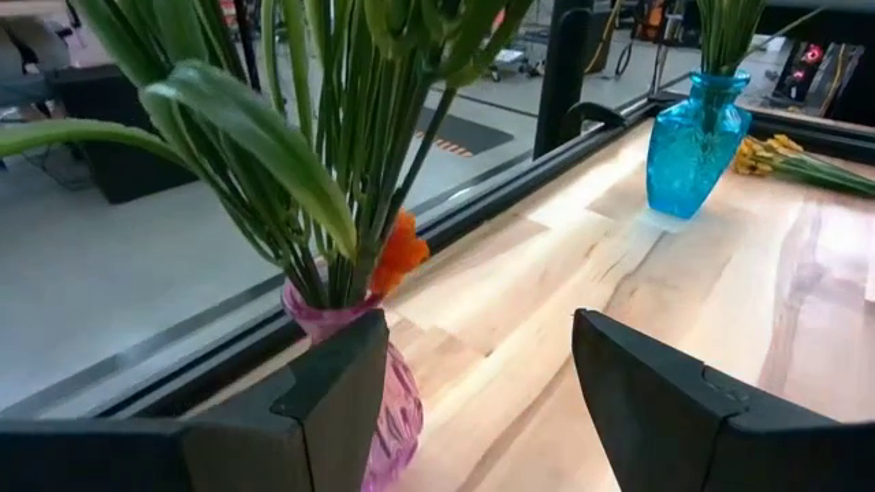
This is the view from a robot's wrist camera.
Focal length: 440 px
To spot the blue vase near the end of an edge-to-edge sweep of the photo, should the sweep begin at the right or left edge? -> Left
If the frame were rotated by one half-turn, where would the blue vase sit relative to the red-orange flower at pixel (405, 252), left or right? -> Left
